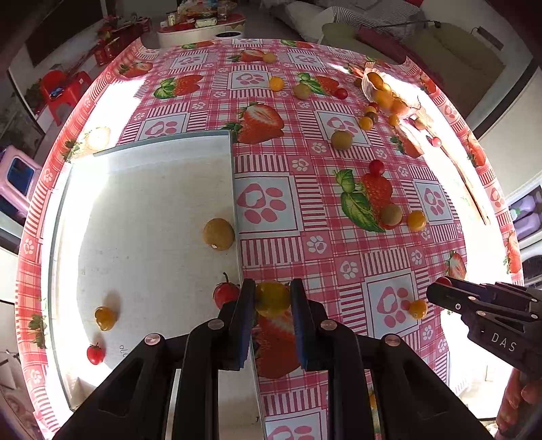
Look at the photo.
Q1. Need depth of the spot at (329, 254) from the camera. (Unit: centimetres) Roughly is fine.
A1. 20 cm

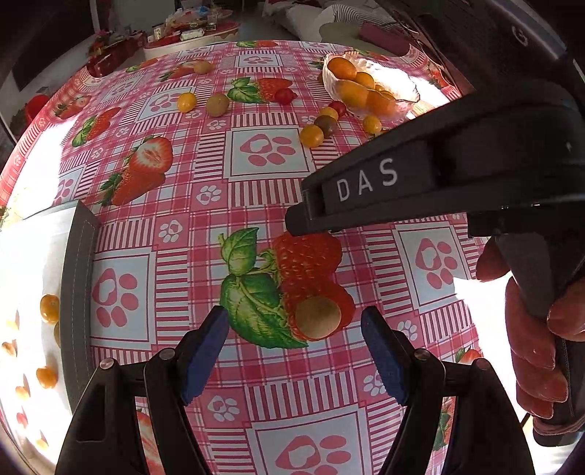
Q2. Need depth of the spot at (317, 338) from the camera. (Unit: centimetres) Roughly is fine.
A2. 12 cm

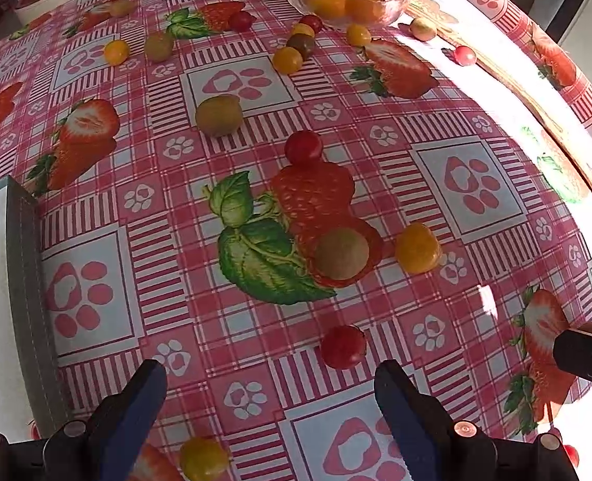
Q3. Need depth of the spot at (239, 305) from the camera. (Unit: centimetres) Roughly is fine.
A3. 15 cm

